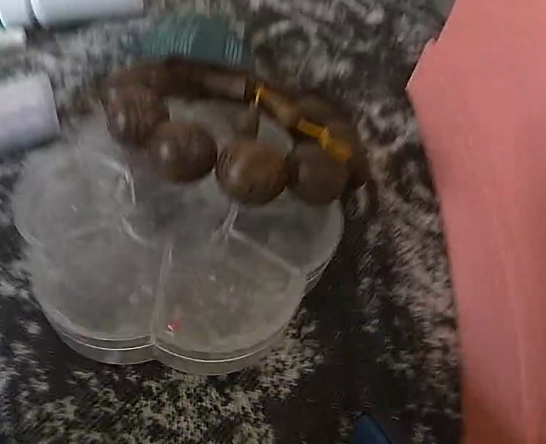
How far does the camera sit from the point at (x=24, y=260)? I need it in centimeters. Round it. 18 cm
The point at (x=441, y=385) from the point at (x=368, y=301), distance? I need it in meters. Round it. 0.04 m
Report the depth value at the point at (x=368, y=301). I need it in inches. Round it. 8 in
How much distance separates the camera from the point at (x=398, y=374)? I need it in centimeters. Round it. 18 cm
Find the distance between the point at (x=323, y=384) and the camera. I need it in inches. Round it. 7 in
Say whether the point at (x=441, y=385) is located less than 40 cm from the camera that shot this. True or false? True
